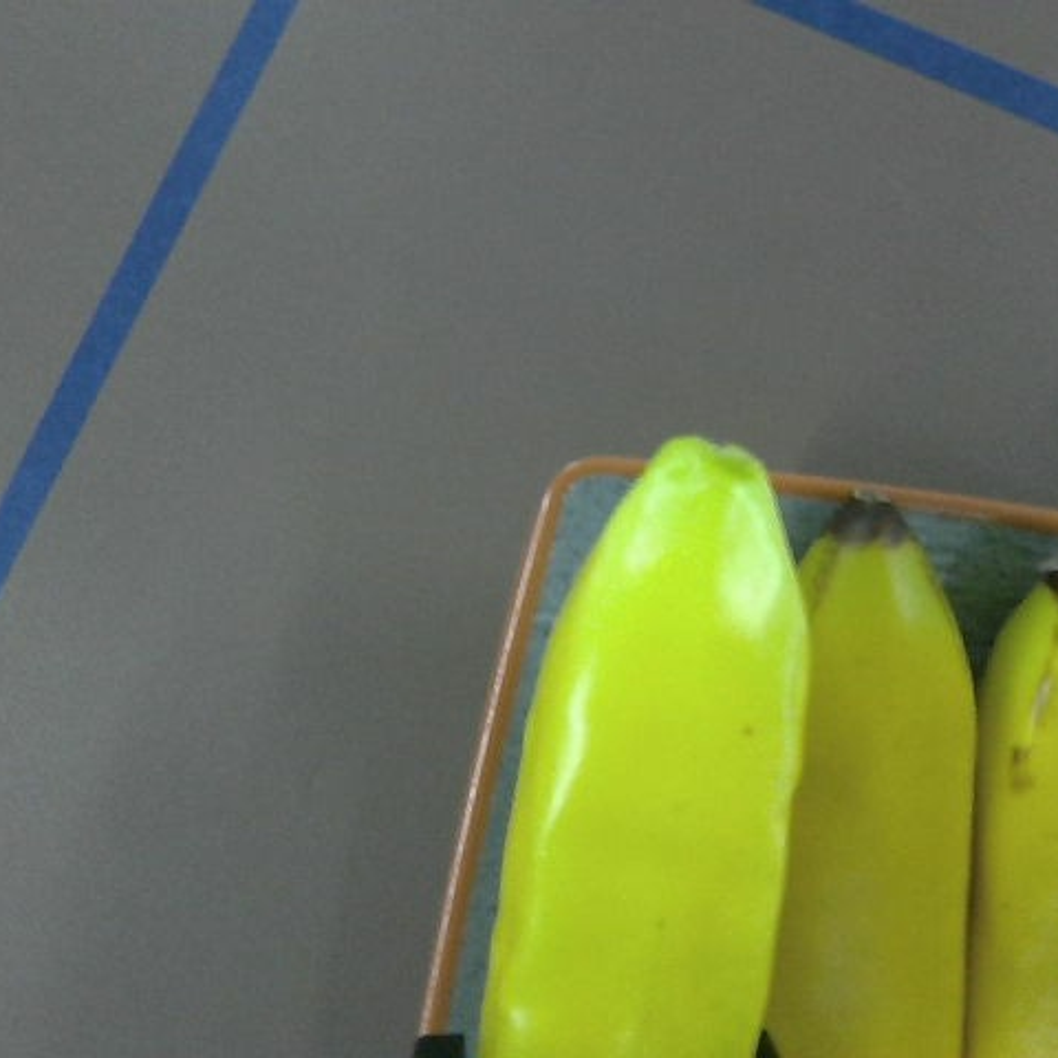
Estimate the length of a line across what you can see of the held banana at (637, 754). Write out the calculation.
Actual size ≈ 3.3 cm
Endpoints: (526, 739), (796, 776)
Apparent size = √((796 − 526)² + (776 − 739)²) = 273 px
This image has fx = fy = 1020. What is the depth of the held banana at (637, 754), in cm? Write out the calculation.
Distance = focal length × actual size ÷ apparent size = 1020 × 3.3 ÷ 273 = 12.3 cm
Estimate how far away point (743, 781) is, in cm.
11.8
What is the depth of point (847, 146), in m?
0.24
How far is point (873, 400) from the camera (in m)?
0.23
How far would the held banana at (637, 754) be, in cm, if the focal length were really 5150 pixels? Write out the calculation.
Distance = focal length × actual size ÷ apparent size = 5150 × 3.3 ÷ 273 = 62.3 cm
